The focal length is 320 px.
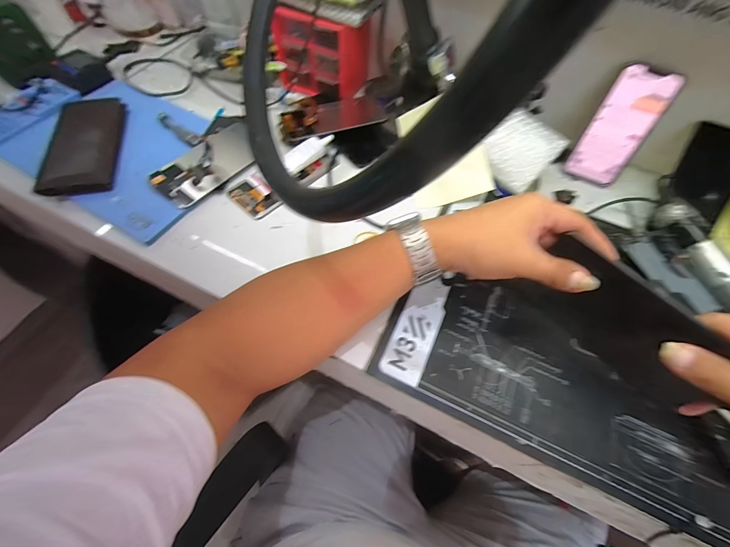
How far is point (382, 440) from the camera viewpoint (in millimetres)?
520

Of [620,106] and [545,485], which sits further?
[620,106]

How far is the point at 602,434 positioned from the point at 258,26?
46.0cm

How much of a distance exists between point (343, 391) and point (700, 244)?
54.8cm

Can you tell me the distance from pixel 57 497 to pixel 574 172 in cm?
64.2

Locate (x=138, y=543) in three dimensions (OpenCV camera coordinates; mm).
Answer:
(-128, 153, 182)

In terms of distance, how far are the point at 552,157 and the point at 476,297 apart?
0.23 m

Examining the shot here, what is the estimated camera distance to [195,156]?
45.4cm

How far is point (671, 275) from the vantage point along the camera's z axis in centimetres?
38.9

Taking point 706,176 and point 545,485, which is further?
point 706,176

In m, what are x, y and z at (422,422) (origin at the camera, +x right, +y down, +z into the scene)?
(0.072, 0.187, 0.404)

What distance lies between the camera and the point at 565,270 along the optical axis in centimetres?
28.9

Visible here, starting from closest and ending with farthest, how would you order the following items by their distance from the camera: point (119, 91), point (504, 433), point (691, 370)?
point (691, 370)
point (504, 433)
point (119, 91)

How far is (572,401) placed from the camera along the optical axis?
0.33 metres

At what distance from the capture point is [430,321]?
1.194 feet

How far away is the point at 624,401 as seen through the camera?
0.33 metres

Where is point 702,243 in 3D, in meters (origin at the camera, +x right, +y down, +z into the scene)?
(0.414, -0.036, 0.394)

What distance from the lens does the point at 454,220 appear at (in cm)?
29.2

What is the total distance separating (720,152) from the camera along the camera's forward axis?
0.42 m

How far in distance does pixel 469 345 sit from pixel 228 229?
1.097 feet

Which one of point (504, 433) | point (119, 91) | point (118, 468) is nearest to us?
point (118, 468)

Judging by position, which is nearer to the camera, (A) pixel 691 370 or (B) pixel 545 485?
(A) pixel 691 370

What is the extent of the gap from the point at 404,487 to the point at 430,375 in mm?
277
